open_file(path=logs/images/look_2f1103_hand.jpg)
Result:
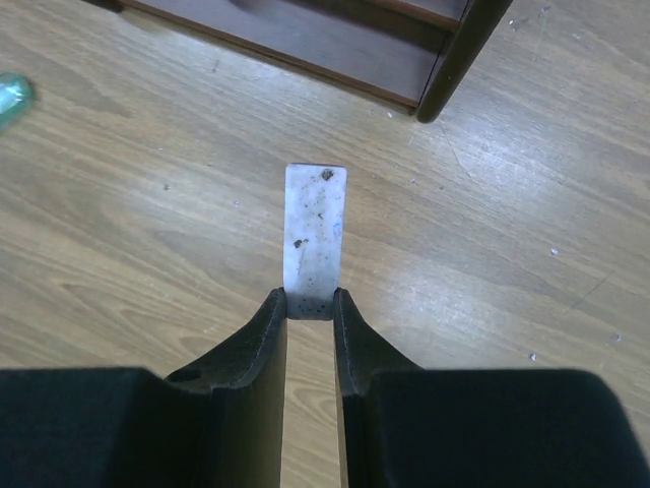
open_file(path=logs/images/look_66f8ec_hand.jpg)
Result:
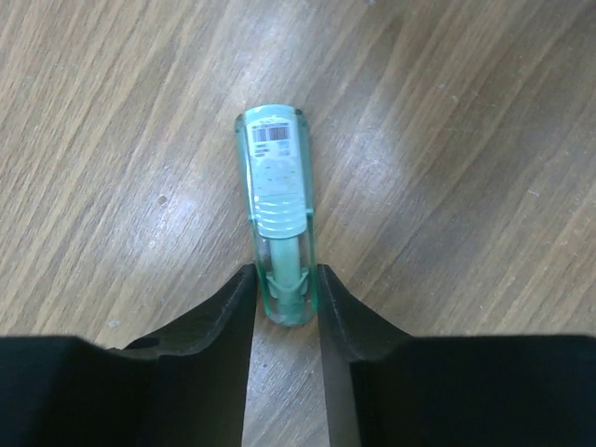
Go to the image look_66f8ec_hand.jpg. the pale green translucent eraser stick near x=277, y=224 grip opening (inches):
1.0
